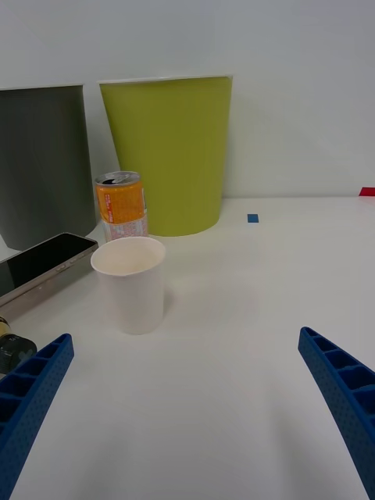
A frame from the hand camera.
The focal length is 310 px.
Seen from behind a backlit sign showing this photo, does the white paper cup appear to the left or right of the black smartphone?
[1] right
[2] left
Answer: [2]
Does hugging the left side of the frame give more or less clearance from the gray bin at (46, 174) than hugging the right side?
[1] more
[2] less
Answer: [2]
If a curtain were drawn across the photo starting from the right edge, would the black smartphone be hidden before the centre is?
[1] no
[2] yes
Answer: [1]
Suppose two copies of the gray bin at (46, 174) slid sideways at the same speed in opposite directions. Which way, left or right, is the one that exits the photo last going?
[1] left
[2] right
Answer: [2]
